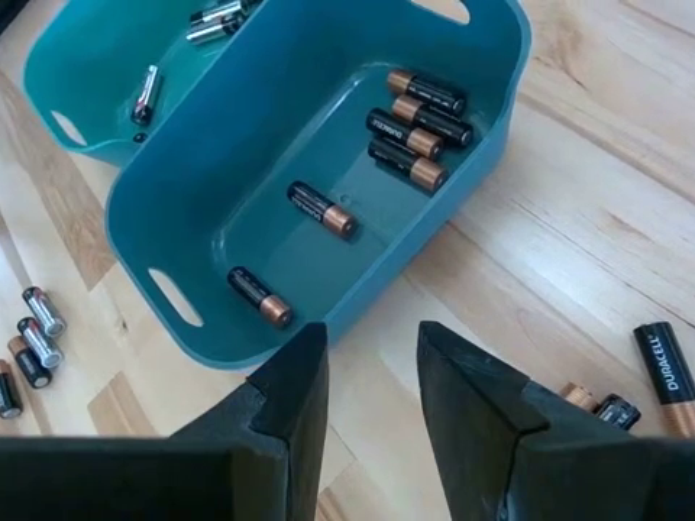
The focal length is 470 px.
(1) What is the projected distance from the fingertips to the silver battery at <47, 313> along the approach direction?
(A) 10.3 cm (B) 22.3 cm
Solution: B
(2) Check the distance from my fingertips to the dark Duracell battery at <310, 201>.
(A) 36.9 cm (B) 18.0 cm (C) 75.4 cm
Solution: B
(3) Work out how far left or right the silver battery at <47, 313> is from the claw.
(A) 22.2 cm to the right (B) 22.2 cm to the left
Solution: B
